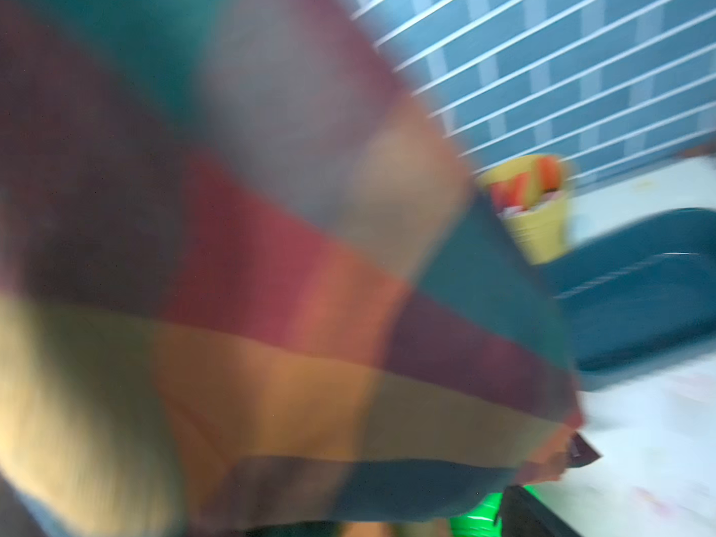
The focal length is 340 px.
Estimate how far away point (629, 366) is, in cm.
36.2
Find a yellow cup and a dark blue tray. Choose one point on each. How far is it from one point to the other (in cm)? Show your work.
Yellow cup: pixel (538, 226), depth ≈ 43.8 cm
Dark blue tray: pixel (680, 278), depth ≈ 44.3 cm
Offset across the image ≈ 19.7 cm
Depth offset = 44.3 - 43.8 = 0.5 cm
Straight-line distance = √(offset across the image² + depth offset²) = √(19.7² + 0.5²) = 19.7 cm
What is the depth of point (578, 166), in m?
0.601
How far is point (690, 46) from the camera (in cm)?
45.9
